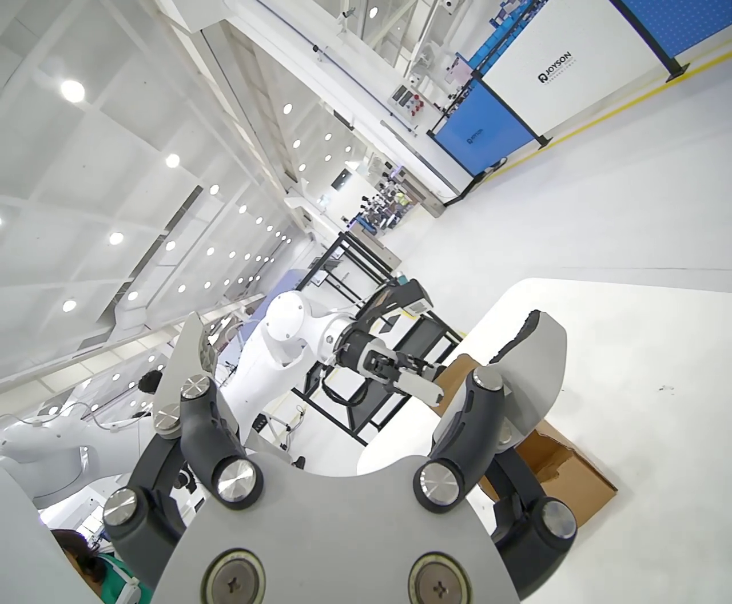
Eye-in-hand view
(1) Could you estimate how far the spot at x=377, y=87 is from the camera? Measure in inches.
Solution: ~136.9 in
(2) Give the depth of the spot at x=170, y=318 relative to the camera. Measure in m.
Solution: ~5.736 m
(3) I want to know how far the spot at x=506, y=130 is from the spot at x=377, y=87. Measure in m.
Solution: ~1.720 m
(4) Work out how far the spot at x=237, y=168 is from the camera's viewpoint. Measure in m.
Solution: ~4.979 m
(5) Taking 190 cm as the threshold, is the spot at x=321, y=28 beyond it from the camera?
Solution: Yep
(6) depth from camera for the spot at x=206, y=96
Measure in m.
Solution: ~3.713 m
